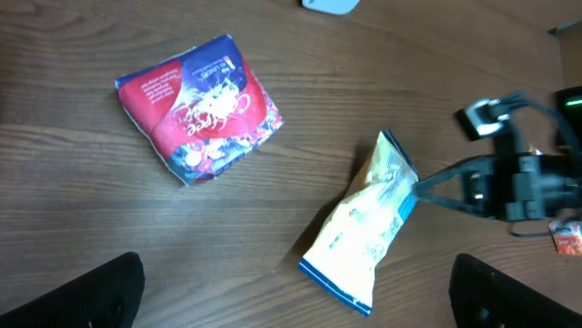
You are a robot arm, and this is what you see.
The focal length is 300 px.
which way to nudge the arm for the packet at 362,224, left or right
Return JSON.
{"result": "right"}

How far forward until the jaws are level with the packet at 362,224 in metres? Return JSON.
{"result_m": 0.254}

